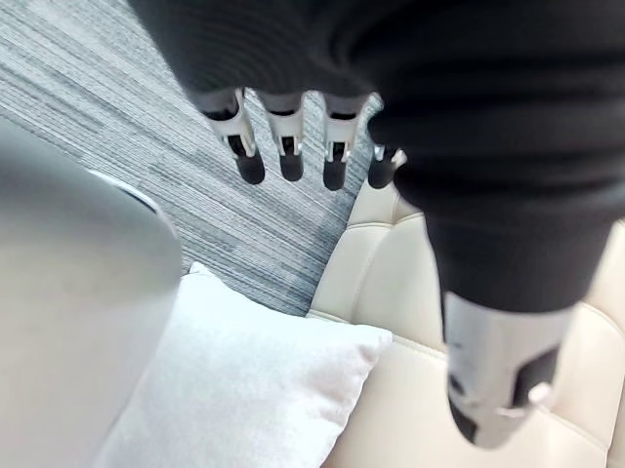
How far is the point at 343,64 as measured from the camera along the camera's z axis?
2.39 inches

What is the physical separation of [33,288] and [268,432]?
0.776ft

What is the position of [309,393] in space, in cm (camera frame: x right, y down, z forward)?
(-1.1, 15.4, 30.2)

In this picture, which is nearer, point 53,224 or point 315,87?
point 315,87

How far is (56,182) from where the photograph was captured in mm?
146

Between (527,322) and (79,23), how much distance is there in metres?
0.693

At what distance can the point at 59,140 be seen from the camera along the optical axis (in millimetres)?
448

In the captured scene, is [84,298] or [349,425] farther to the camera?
[349,425]

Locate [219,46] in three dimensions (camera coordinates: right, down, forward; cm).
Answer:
(-2.3, -4.5, 6.7)

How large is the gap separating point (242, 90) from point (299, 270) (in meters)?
0.529

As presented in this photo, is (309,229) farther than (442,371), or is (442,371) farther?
(309,229)

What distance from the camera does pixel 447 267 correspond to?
0.211ft

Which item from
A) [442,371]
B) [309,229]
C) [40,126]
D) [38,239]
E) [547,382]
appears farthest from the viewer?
[309,229]

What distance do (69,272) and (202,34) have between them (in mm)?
151

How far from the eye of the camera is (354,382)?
311 millimetres

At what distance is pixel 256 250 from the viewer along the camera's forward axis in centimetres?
58.7

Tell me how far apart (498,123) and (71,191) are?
7.41 inches

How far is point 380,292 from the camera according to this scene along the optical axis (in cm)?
41.4

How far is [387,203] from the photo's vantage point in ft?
1.730

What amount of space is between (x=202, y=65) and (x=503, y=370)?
0.105 metres

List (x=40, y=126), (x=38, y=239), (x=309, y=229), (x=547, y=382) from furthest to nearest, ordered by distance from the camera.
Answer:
(x=309, y=229) → (x=40, y=126) → (x=38, y=239) → (x=547, y=382)

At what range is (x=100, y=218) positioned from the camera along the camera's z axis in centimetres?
16.4

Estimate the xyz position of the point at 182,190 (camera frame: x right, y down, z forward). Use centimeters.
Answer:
(-24.7, -9.4, 52.9)
